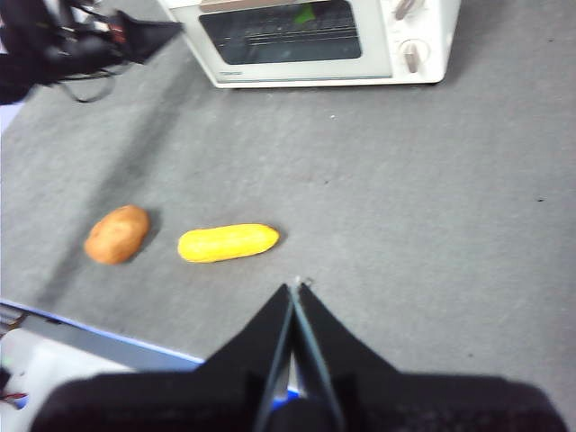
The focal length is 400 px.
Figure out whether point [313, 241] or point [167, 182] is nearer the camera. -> point [313, 241]
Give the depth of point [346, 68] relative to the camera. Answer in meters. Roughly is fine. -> 0.56 m
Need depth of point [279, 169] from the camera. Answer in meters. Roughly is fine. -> 0.58 m
